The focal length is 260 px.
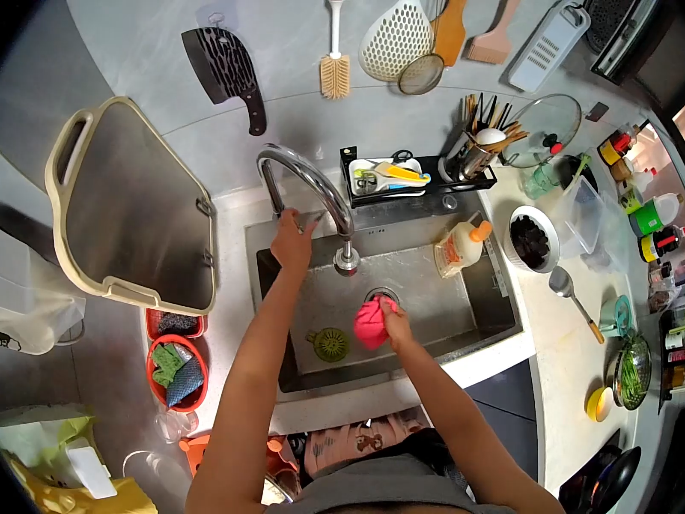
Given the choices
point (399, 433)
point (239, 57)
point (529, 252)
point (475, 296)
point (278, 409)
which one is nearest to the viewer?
point (239, 57)

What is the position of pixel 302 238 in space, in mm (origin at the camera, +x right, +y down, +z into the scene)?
(-76, -35, 504)

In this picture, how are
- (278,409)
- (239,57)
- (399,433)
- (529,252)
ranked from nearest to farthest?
(239,57) < (399,433) < (278,409) < (529,252)

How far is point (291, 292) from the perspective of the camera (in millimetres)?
459

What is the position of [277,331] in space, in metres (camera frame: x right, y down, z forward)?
(-0.105, 0.119, 0.402)

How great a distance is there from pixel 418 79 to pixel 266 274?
563 mm

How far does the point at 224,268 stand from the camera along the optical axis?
0.62m

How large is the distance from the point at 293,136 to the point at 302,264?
269mm

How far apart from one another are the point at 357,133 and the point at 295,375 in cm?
66.9

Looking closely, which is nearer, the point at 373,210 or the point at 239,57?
the point at 239,57

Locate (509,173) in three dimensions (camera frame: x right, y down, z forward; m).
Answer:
(0.574, -0.293, 0.748)

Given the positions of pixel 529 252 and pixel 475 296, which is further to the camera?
pixel 475 296

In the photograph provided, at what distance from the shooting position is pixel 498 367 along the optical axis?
562mm

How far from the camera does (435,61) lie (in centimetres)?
33.3

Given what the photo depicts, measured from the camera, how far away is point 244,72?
0.31m

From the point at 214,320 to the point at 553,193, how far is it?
3.625 ft

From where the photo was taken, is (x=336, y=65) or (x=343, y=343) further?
(x=343, y=343)

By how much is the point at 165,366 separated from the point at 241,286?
0.28 m

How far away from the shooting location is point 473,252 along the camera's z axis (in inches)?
25.49

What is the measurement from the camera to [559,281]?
677 millimetres

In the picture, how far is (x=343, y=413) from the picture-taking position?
532mm

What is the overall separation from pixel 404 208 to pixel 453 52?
0.44m

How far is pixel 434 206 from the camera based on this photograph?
2.314 ft
